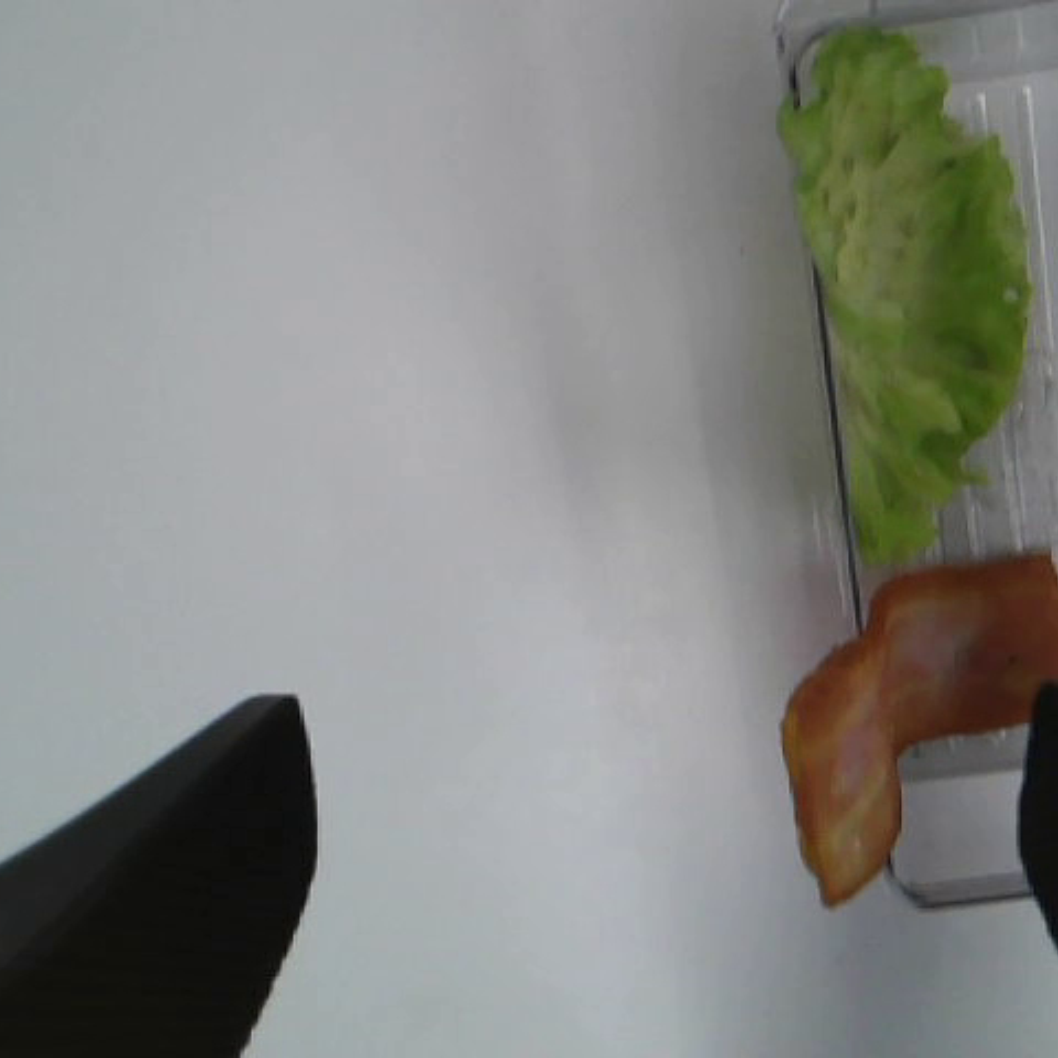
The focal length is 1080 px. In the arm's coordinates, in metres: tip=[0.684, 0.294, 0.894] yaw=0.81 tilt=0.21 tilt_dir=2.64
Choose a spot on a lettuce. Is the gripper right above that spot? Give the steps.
Lettuce: pixel (913, 225)
Spot straight below the gripper: (688, 505)
Error right in the image: about 0.051 m
Error up in the image: about 0.071 m
Image right, in the arm's axes = (cos(yaw), sin(yaw)) = (cos(0.81), sin(0.81)) = (0.689, 0.724)
Image up, in the arm's axes = (-sin(yaw), cos(yaw)) = (-0.724, 0.689)
Move = error right * image right + error up * image up = 0.051 * (0.689, 0.724) + 0.071 * (-0.724, 0.689) = (-0.016, 0.086) m
Goal = tip + move = (0.684, 0.294) + (-0.016, 0.086) = (0.668, 0.380) m
Distance to move = sqrt((-0.016)^2 + 0.086^2) = 0.087 m
Lined up (within 0.02 m)? 0.087 >= 0.02, so no
